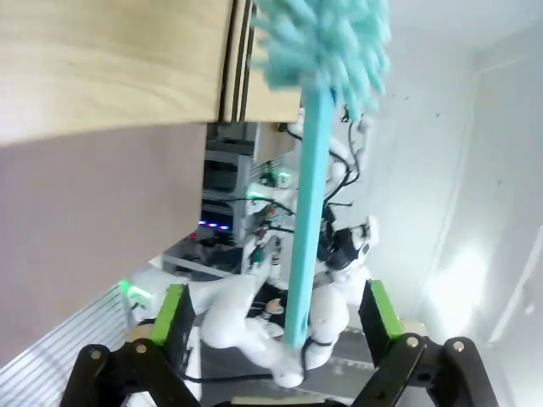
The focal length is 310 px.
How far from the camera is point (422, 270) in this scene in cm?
351.0

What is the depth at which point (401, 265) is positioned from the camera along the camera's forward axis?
3588mm

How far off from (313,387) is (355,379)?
1.874ft

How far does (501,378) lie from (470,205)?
1798 millimetres

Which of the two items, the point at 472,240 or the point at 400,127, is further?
the point at 400,127

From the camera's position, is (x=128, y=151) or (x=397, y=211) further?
(x=397, y=211)

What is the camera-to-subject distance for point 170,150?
0.808m

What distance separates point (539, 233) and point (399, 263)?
219.1 centimetres

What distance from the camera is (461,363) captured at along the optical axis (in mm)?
80

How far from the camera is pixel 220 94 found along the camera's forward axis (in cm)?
29.4

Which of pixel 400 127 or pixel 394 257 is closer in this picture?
pixel 400 127

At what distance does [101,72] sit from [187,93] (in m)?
0.101

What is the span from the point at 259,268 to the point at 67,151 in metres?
2.036

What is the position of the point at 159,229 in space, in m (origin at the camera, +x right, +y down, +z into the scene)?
(-0.320, 0.058, 0.824)

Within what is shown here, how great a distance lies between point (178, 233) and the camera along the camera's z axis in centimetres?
94.0

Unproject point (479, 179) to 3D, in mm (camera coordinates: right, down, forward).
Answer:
(2046, -292, 2571)

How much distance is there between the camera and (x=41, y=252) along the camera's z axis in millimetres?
439

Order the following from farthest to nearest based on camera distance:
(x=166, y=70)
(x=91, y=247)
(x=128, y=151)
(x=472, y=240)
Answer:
(x=472, y=240), (x=128, y=151), (x=91, y=247), (x=166, y=70)

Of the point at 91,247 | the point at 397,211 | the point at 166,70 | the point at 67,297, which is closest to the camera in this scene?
the point at 166,70

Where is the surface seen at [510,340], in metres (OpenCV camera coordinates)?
(1.640, 0.911, 1.533)

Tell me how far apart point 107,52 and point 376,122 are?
340.2 centimetres

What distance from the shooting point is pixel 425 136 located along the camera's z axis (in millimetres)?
3069

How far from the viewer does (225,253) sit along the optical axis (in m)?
2.682
